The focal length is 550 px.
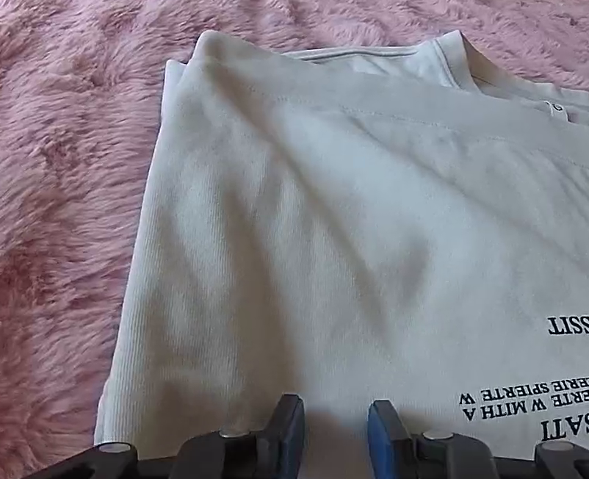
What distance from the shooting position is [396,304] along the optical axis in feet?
0.607

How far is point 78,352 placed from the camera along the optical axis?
6.06 inches

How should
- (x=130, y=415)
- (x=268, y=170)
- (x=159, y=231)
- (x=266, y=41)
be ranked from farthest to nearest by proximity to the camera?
(x=266, y=41)
(x=268, y=170)
(x=159, y=231)
(x=130, y=415)

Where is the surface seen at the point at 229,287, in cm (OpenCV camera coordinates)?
(-2.1, 1.5, 17.5)

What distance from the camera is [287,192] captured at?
0.706 ft

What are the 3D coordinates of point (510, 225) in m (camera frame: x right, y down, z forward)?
(0.092, -0.007, 0.225)

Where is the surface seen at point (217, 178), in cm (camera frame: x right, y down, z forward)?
(-3.0, -2.4, 21.1)

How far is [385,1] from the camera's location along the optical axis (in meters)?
0.502

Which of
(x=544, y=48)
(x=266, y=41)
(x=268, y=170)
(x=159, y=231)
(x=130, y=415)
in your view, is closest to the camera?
(x=130, y=415)

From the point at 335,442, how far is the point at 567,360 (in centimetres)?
9.1

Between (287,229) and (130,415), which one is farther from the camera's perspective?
(287,229)

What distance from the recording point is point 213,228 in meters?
0.190

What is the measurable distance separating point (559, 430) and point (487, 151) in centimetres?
17.1

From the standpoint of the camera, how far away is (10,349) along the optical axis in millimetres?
149

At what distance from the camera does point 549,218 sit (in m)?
0.246

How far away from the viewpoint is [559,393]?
0.162 m

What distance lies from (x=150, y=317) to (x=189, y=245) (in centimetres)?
3.3

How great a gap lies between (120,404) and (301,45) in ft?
0.965

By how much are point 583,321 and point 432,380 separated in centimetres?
7.5

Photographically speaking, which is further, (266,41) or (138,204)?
(266,41)

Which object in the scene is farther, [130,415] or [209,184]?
[209,184]

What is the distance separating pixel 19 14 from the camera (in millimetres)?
325

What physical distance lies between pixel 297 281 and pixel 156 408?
68 millimetres
